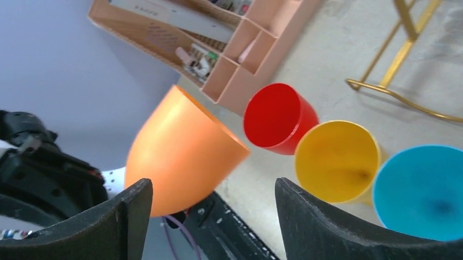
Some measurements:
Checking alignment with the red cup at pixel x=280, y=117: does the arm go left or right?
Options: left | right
right
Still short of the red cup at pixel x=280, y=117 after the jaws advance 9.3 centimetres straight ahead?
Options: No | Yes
Yes
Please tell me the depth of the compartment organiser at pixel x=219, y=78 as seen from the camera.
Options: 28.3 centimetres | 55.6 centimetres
55.6 centimetres
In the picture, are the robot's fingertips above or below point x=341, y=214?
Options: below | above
above
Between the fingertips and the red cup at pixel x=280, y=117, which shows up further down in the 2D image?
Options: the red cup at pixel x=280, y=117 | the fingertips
the fingertips
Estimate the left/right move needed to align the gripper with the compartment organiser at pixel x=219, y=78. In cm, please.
0.9 centimetres right
